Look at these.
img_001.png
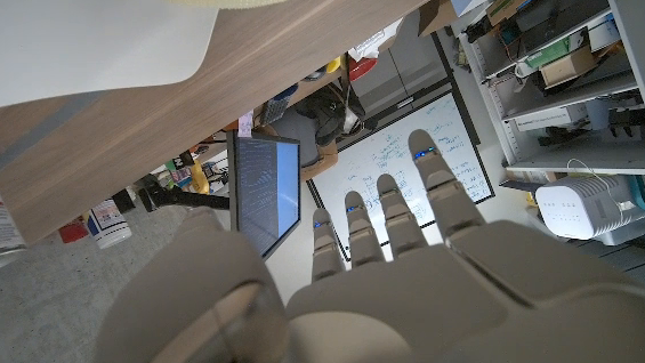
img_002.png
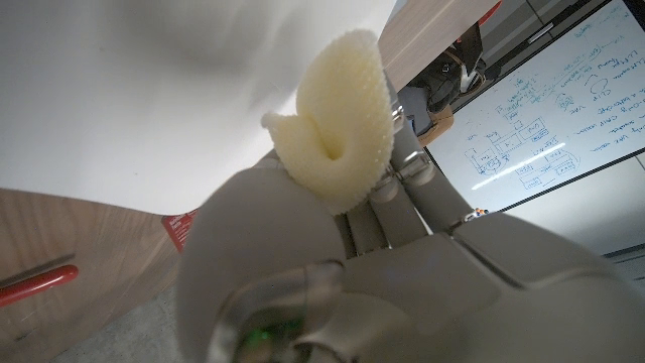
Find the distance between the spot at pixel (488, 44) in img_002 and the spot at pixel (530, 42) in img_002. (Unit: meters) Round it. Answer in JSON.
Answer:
{"result_m": 0.3}
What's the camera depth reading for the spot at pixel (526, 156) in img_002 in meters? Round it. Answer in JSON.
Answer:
{"result_m": 1.6}
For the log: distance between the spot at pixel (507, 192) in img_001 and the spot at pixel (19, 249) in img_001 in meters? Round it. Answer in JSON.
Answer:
{"result_m": 2.7}
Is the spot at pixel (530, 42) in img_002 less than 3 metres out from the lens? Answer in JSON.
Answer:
{"result": true}
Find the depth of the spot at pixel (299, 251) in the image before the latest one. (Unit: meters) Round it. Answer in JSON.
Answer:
{"result_m": 2.3}
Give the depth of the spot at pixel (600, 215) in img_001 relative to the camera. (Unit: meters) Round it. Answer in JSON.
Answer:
{"result_m": 1.4}
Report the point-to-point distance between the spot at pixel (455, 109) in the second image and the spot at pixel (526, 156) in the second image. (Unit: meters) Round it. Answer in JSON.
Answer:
{"result_m": 0.6}
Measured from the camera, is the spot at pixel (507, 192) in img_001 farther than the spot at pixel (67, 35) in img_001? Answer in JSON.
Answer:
{"result": true}
